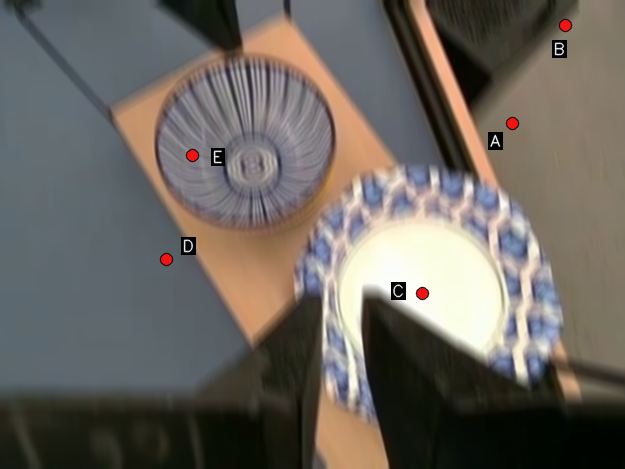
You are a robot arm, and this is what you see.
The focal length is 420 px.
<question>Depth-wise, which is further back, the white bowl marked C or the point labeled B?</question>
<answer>the point labeled B</answer>
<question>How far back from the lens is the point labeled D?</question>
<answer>42.4 cm</answer>
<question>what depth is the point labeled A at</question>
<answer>139.8 cm</answer>
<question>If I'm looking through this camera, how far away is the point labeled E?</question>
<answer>30.6 cm</answer>
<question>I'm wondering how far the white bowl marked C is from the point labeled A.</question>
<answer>125.6 cm</answer>
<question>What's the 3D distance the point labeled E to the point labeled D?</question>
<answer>15.6 cm</answer>
